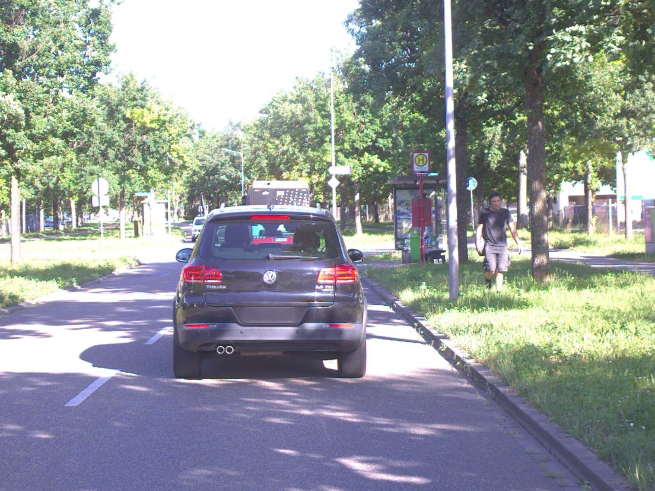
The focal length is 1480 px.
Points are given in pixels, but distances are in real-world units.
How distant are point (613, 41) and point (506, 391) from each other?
1266 cm

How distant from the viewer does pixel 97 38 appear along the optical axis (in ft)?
152

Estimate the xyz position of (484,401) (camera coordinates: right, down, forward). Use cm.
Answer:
(134, 132, 1259)

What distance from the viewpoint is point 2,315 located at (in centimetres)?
2567

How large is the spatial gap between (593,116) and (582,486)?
96.1 ft

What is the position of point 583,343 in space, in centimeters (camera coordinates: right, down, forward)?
(256, 97, 1483)

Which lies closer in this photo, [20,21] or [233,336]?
[233,336]

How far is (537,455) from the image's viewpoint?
972cm

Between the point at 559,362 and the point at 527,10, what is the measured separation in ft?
43.3

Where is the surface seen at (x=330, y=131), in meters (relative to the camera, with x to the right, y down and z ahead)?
(0.16, -5.80, 76.15)

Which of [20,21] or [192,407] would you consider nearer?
[192,407]

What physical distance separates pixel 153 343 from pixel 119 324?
370cm

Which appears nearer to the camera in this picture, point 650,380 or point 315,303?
point 650,380

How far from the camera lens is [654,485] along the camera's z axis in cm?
777

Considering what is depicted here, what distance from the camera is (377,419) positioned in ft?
38.0

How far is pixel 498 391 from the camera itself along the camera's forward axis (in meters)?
13.1

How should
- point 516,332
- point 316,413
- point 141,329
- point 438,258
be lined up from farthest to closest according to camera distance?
point 438,258, point 141,329, point 516,332, point 316,413

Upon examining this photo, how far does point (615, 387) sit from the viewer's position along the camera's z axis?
448 inches

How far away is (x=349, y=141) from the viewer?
77.5m

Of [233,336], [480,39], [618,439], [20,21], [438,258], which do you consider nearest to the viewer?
[618,439]

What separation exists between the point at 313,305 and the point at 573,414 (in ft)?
10.4

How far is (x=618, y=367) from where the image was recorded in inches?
514

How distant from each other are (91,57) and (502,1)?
804 inches
